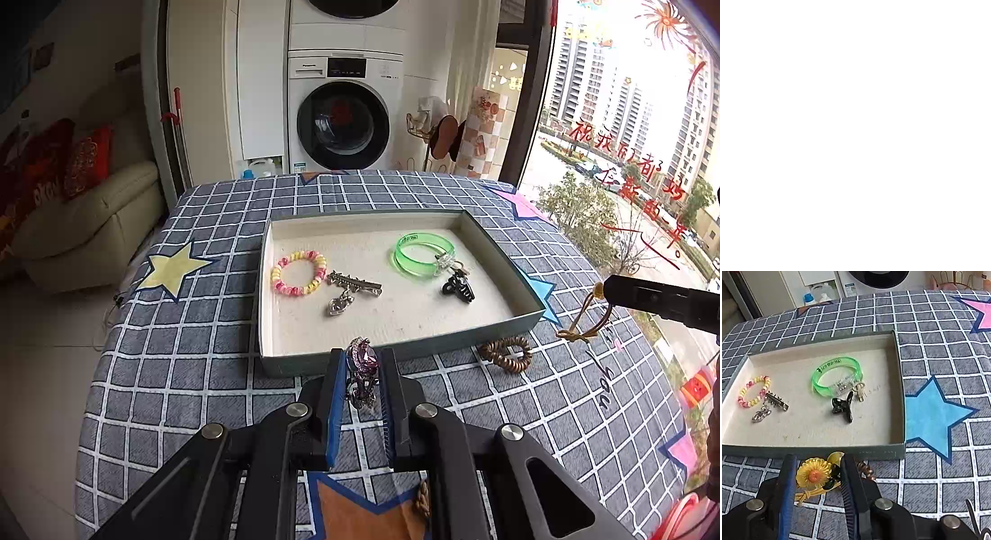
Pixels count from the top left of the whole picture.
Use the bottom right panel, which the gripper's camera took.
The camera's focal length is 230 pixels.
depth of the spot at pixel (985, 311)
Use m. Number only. 0.413
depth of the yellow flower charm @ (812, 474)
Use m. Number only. 0.115
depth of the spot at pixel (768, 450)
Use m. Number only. 0.265
